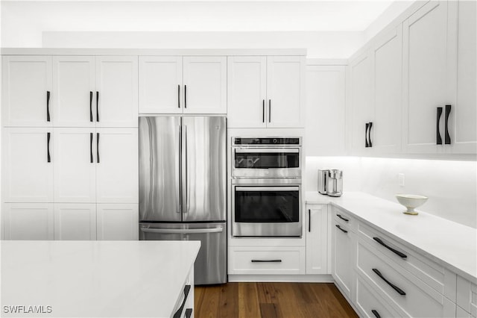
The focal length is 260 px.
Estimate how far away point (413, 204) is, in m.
2.03
